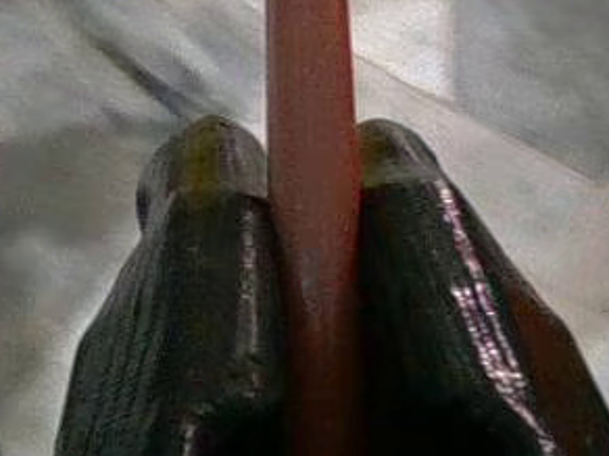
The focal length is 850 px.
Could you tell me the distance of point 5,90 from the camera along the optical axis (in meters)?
0.838

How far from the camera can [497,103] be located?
3.033ft

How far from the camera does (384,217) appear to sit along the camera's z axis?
73mm

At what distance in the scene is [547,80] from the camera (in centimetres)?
93.7

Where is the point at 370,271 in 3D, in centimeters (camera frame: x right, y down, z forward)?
(0.5, 0.3, 7.0)

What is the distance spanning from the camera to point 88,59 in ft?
2.820

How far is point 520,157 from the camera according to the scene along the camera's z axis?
3.014ft

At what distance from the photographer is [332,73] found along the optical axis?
76mm

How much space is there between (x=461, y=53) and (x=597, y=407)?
90.0 cm

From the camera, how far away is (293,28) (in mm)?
77

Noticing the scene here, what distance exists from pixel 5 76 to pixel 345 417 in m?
0.851

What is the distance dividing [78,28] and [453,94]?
1.338 ft

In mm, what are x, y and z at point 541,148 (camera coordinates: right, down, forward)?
(251, -86, 923)

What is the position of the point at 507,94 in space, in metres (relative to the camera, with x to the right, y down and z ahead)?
(0.219, -0.145, 0.928)

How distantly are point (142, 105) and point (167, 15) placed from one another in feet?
0.344

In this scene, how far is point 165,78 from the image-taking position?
872mm
